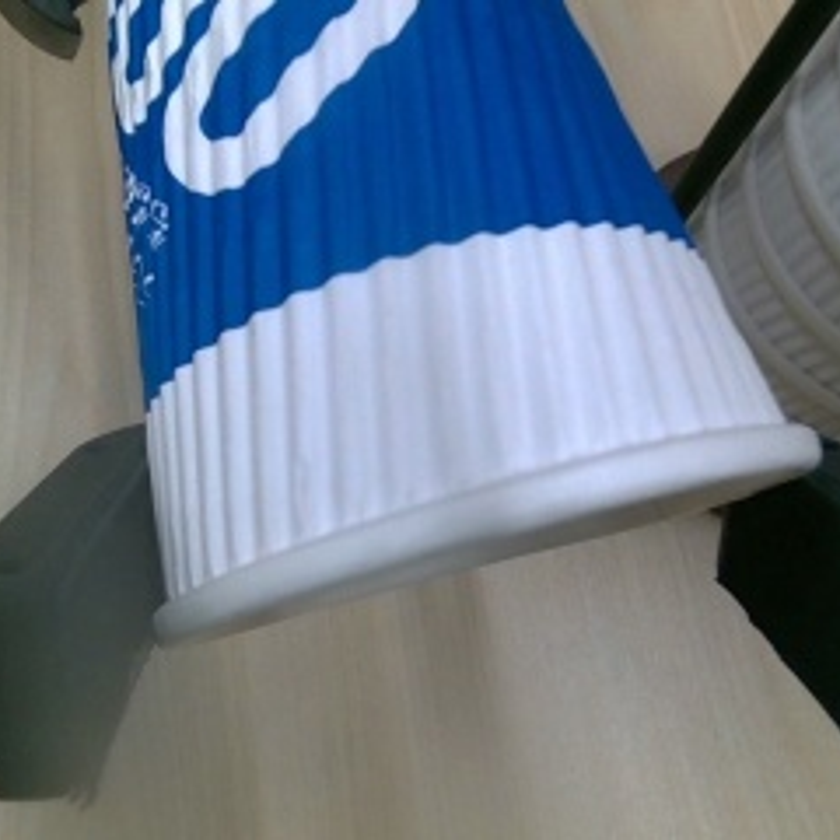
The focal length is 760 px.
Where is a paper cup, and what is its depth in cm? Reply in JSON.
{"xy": [456, 386], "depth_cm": 5.4}
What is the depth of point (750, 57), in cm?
22.0
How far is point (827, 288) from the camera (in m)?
0.125
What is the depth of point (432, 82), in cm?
6.1
